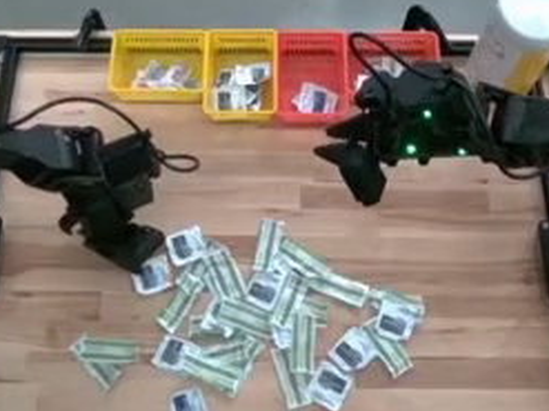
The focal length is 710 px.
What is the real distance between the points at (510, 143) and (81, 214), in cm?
54.0
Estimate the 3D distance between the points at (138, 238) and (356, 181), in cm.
30.6
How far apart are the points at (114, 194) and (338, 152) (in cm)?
30.7
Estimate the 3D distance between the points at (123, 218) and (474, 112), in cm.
48.5
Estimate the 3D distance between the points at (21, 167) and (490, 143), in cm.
52.5
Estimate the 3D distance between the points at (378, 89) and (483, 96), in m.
0.116
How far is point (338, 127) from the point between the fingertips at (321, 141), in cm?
2.9
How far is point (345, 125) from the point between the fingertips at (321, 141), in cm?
3.8
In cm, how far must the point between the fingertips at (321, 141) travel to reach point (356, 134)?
4.7
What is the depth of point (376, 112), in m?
0.802
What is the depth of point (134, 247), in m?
0.922
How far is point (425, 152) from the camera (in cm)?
82.9
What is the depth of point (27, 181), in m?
0.833
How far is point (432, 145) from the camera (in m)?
0.818
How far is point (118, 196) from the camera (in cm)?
95.8
